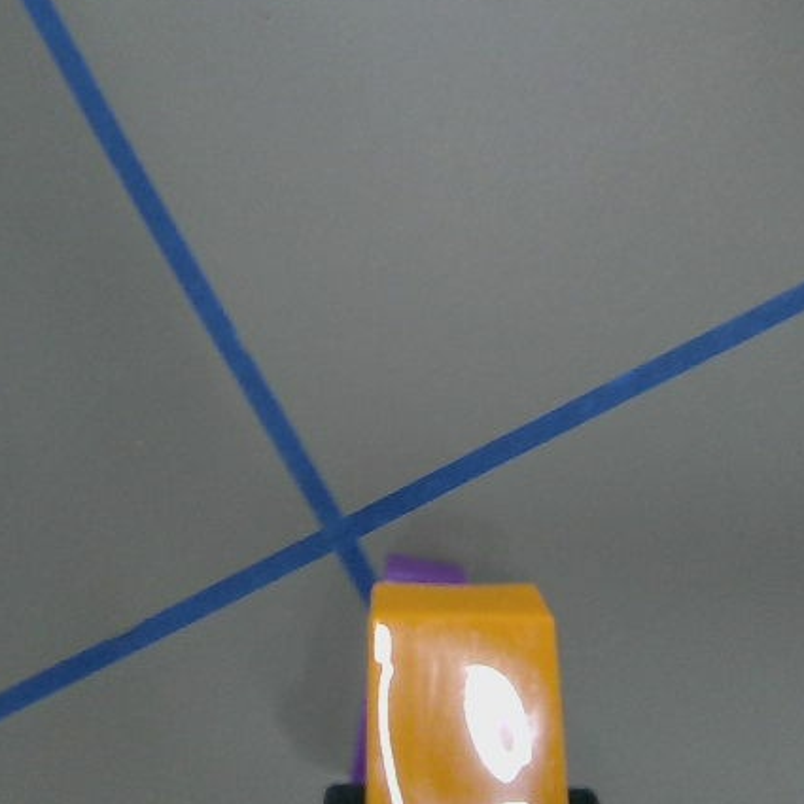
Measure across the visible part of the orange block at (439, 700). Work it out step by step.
Physical size ≈ 3.1 cm
Endpoints: (369, 700), (560, 700)
Apparent size = 560 - 369 = 191 px
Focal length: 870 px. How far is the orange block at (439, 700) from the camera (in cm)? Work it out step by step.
Distance = focal length · physical size / apparent size = 870 · 3.1 / 191 = 14.1 cm
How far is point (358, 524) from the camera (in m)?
0.344
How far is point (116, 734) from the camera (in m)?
0.354
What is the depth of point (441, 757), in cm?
13.9
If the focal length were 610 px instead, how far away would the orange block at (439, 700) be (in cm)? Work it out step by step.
Distance = focal length · physical size / apparent size = 610 · 3.1 / 191 = 9.9 cm
